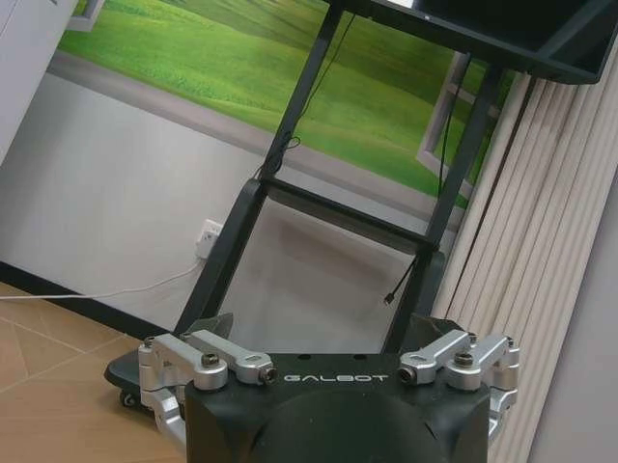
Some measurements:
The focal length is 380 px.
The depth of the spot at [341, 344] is 1.20 meters.
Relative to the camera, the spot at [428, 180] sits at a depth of 1.23 meters.
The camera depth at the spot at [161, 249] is 1.21 meters.
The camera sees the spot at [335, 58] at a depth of 1.25 meters.
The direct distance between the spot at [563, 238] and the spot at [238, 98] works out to 1.08 meters.
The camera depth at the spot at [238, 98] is 1.24 meters.
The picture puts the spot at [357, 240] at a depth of 1.22 meters.
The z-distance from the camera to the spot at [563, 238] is 1.08 meters.
